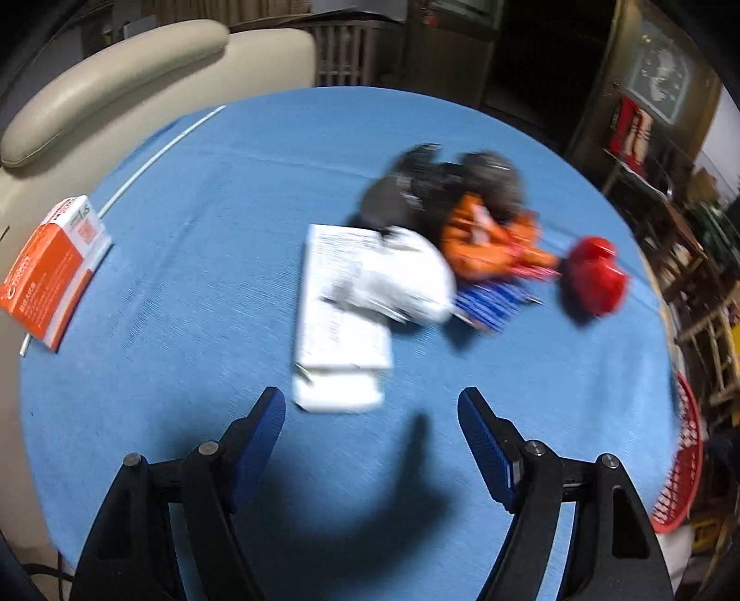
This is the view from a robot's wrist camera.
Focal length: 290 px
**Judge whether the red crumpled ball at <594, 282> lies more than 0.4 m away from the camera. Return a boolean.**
False

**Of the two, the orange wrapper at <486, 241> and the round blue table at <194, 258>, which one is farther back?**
round blue table

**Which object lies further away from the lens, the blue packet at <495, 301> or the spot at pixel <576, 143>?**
spot at pixel <576, 143>

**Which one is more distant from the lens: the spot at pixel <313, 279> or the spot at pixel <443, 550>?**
spot at pixel <313, 279>

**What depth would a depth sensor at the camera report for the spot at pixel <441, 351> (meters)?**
0.17

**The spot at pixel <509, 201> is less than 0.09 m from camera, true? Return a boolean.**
False

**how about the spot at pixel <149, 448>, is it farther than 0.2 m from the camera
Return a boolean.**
False

